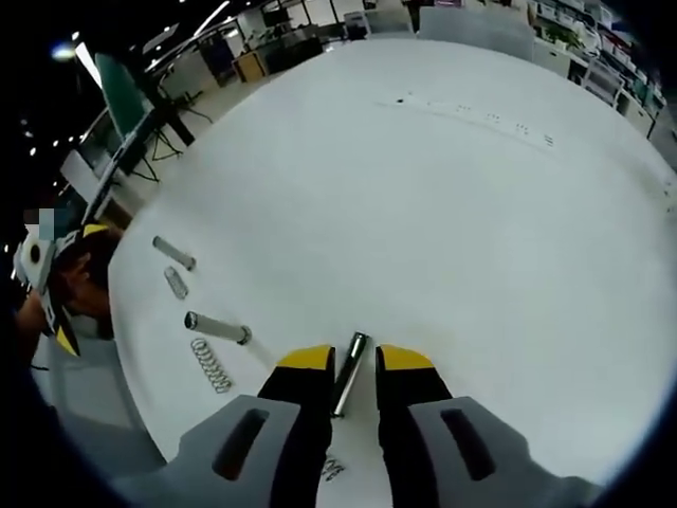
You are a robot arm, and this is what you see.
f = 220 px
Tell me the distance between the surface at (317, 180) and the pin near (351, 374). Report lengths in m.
Approximately 0.182 metres.
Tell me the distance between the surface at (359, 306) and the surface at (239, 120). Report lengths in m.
Approximately 0.488 metres.
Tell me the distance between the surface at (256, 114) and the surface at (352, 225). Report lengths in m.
Approximately 0.386 metres.
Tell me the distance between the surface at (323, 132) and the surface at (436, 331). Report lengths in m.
Approximately 0.267 metres.
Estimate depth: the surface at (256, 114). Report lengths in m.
0.385 metres.
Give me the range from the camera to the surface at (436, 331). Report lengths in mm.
130 millimetres from the camera.
